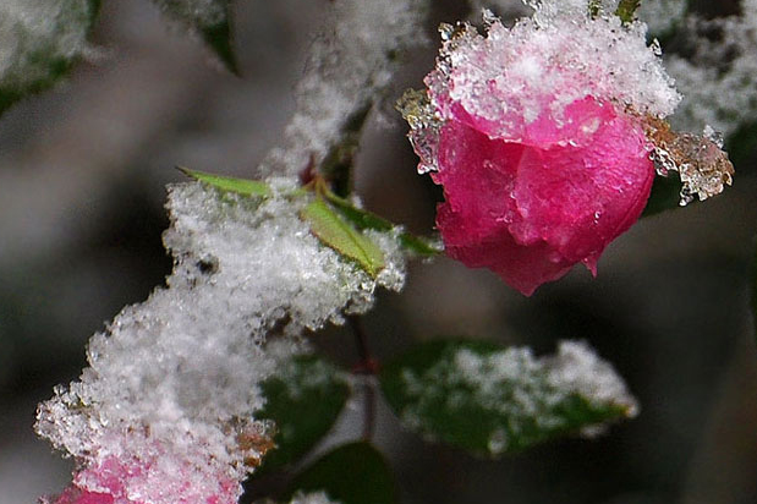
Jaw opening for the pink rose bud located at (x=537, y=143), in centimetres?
I'd put it at 2.7 centimetres.
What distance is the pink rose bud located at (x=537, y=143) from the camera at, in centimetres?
It's roughly 19.2 centimetres from the lens.
